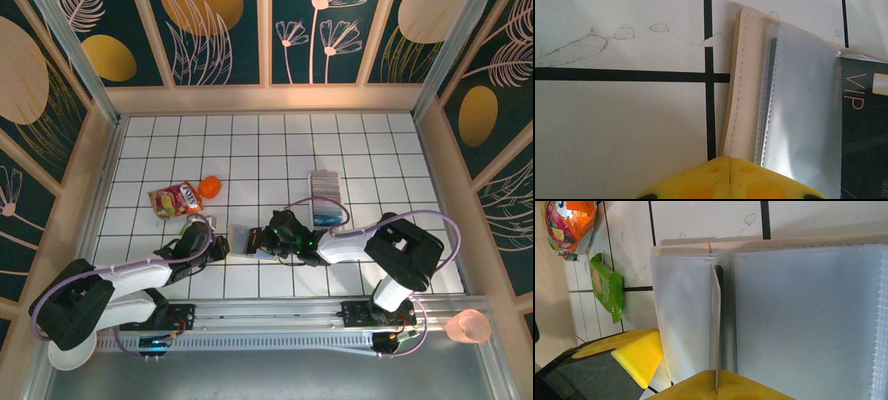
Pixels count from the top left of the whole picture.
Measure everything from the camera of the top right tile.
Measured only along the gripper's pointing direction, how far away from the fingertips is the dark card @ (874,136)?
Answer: About 2.4 centimetres.
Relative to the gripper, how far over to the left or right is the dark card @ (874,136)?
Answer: Right by 7.4 centimetres.
